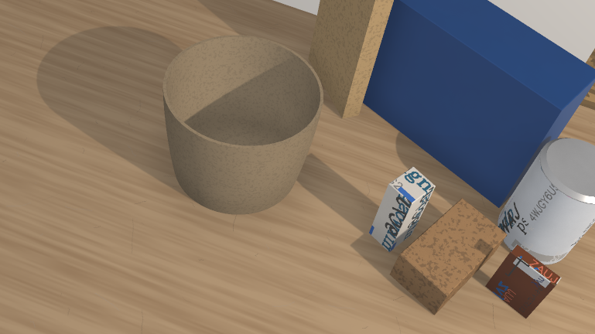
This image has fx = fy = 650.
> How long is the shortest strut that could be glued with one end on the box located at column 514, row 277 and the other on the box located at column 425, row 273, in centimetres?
1.4
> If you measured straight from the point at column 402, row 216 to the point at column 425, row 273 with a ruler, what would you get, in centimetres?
5.2
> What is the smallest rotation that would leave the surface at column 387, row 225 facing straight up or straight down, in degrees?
90
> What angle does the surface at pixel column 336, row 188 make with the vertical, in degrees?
90
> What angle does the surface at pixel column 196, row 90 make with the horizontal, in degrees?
85
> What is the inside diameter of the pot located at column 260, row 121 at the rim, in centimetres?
13.3
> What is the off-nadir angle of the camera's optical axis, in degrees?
39
